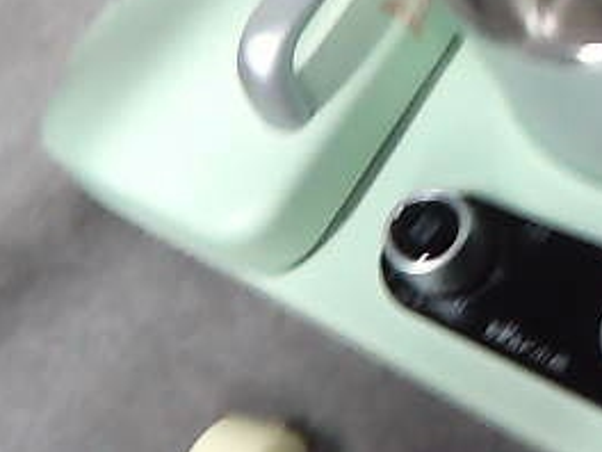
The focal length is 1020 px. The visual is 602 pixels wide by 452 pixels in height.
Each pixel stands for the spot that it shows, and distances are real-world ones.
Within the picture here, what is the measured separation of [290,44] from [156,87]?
3.57 inches

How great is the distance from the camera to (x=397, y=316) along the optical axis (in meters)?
0.373

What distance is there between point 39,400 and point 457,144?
9.75 inches

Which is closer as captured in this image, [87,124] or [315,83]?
[315,83]

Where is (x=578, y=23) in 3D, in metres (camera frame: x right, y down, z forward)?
(0.088, -0.065, 0.329)

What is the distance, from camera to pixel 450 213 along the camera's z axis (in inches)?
14.19

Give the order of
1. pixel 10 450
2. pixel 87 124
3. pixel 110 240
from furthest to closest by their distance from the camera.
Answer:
pixel 110 240, pixel 10 450, pixel 87 124

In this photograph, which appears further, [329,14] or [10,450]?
[10,450]

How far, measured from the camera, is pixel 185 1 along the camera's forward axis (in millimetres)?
465

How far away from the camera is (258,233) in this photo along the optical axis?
0.390 metres

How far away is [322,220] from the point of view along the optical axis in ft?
1.308

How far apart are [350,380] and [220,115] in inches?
4.80

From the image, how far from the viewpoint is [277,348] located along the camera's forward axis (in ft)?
1.505

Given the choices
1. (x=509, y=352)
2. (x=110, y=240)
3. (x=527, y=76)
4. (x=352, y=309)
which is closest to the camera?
(x=527, y=76)

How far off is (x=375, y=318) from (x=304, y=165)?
0.205 feet

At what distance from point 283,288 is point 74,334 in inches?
6.29

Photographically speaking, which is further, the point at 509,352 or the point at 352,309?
the point at 352,309

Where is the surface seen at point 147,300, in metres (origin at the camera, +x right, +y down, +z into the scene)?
(-0.076, 0.036, 0.507)

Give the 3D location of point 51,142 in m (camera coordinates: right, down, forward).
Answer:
(-0.116, -0.038, 0.470)

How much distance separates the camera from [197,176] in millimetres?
408

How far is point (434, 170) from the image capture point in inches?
15.60

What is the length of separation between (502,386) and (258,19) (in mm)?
157

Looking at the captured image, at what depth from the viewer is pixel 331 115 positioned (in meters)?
0.392
